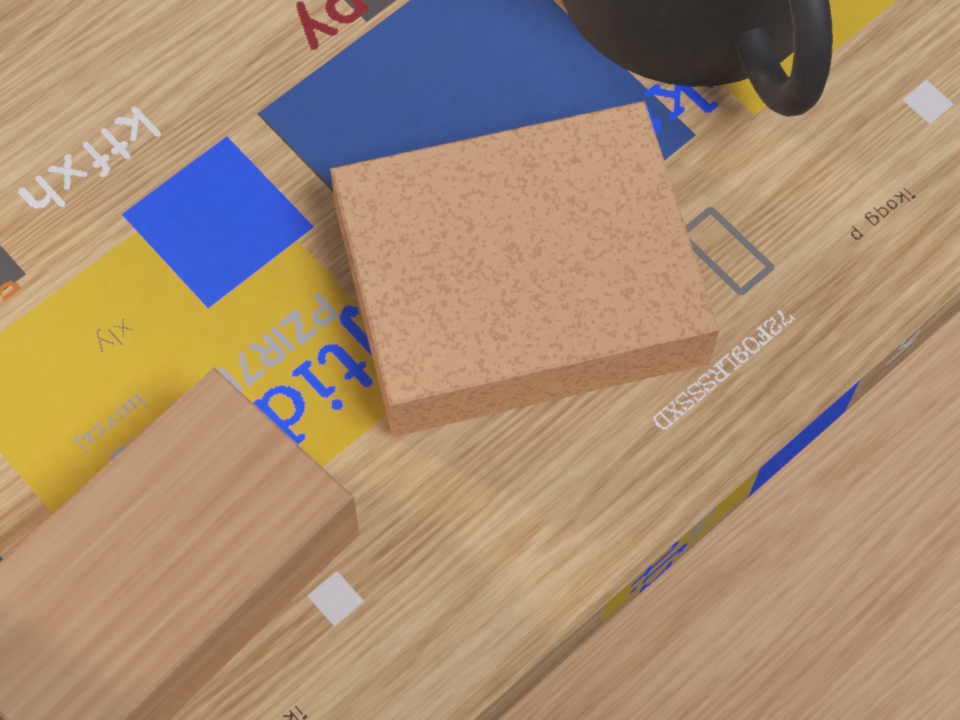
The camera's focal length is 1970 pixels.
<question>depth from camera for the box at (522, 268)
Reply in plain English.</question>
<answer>The z-distance from the camera to the box at (522, 268) is 53.0 centimetres.</answer>
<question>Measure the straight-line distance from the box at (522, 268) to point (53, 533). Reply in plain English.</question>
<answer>The direct distance between the box at (522, 268) and point (53, 533) works out to 14.1 centimetres.</answer>
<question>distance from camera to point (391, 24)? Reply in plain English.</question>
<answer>Measured from the camera, point (391, 24) is 58.9 centimetres away.</answer>
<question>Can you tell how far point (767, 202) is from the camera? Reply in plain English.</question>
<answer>Seen from the camera, point (767, 202) lies at a depth of 56.7 centimetres.</answer>
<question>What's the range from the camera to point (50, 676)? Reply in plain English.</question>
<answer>Point (50, 676) has a depth from the camera of 47.7 centimetres.</answer>
